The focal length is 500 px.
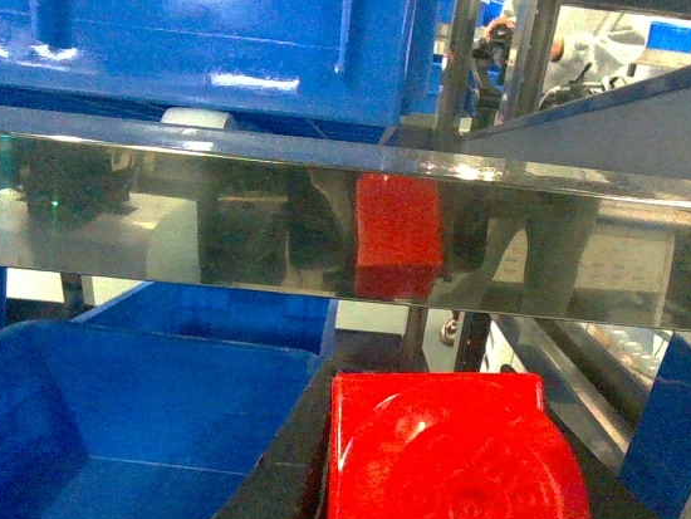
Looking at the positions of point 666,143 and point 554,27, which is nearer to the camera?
point 666,143

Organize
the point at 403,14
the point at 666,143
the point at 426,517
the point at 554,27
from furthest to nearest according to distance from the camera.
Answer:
the point at 554,27
the point at 666,143
the point at 403,14
the point at 426,517

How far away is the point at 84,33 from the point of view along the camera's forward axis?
0.174m

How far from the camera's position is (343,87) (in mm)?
174

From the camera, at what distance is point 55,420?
574 mm

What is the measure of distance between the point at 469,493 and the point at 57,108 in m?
0.209

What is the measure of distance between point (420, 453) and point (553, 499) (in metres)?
0.017

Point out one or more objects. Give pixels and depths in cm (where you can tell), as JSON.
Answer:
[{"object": "red block", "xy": [454, 465], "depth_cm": 6.2}, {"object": "blue box", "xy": [113, 427]}]

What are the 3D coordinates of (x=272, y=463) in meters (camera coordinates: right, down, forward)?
(-0.010, 0.027, 0.068)

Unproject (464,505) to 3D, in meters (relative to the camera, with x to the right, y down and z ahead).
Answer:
(0.014, 0.030, 0.060)

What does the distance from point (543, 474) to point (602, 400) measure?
0.486 m

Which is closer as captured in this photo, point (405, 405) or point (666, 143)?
point (405, 405)

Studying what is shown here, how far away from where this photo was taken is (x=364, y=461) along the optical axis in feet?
0.209

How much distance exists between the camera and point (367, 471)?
0.063m

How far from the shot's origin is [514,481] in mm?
60

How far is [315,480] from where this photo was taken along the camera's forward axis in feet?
0.230

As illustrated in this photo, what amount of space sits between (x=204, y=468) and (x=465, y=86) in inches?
27.92

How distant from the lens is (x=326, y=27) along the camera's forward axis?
0.170 meters
